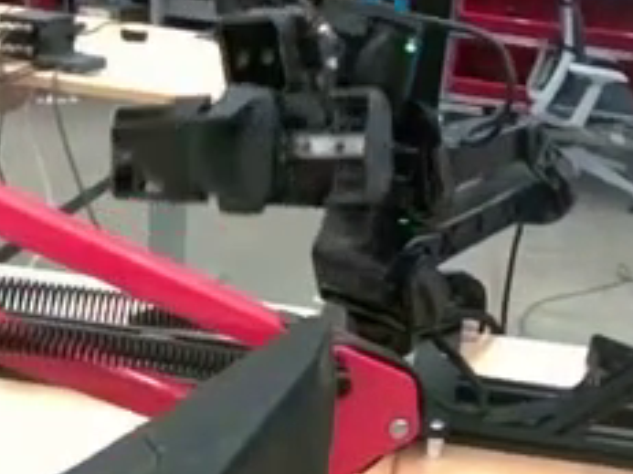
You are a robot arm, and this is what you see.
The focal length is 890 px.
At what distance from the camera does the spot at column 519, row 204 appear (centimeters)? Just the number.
74.7
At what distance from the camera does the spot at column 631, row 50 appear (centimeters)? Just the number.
374.7
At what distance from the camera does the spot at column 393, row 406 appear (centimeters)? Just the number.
27.1
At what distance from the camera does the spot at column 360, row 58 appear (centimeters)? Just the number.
54.0
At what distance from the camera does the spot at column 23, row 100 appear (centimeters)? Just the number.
195.6
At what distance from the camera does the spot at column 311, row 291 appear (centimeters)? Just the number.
275.0
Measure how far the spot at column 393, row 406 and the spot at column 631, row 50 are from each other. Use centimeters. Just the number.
383.8
